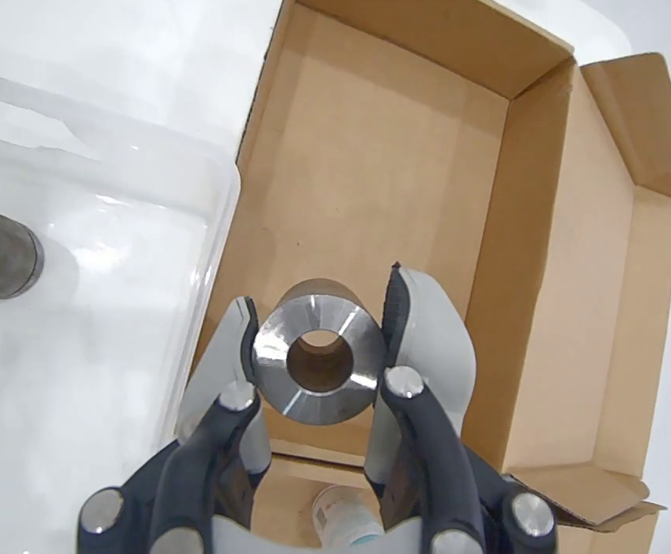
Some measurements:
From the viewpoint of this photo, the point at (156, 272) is 25.2 centimetres away.
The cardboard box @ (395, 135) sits 30.7 centimetres from the camera.
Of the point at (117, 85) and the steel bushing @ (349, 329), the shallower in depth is the steel bushing @ (349, 329).
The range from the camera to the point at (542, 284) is 25.6 centimetres.
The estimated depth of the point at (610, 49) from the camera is 38.8 centimetres.
